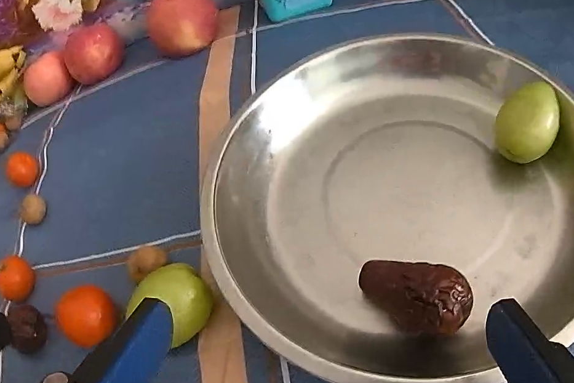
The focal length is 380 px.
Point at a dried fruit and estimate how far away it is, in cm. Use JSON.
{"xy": [426, 297], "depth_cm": 14.9}
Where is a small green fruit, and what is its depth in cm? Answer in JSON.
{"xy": [528, 119], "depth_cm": 19.2}
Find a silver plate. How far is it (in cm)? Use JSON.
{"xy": [364, 156], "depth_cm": 23.6}
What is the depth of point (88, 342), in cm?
17.4
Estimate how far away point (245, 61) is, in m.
0.311
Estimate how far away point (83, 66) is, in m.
0.344
